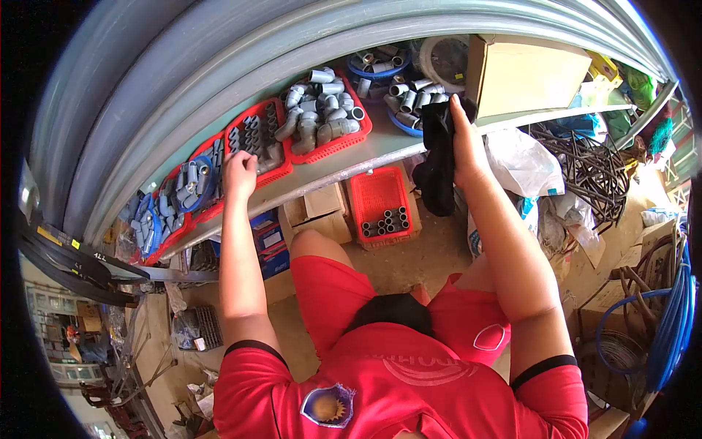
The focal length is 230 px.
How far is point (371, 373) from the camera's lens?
0.251 meters

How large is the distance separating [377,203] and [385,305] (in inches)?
19.76

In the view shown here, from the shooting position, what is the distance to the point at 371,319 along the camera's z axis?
48.7cm

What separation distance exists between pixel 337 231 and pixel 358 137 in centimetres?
45.5

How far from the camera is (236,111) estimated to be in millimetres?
581

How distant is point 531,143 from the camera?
60.5cm

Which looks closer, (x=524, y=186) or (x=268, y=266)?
(x=524, y=186)

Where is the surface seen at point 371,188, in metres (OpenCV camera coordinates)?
(0.034, -0.157, 0.936)

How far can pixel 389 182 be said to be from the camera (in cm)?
92.9

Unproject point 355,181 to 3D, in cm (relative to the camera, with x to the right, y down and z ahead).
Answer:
(-3.2, -17.9, 91.4)

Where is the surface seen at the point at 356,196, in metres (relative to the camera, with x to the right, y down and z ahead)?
(-0.026, -0.119, 0.910)

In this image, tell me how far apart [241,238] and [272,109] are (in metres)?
0.397

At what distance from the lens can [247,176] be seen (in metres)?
0.420

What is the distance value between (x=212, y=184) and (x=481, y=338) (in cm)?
75.5

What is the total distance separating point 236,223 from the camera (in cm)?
38.8

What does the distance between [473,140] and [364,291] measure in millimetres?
422

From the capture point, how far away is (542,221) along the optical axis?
0.900 m

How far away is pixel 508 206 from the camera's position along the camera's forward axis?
0.274 m

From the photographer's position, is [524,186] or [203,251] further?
[203,251]

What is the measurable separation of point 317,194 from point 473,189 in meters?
0.686
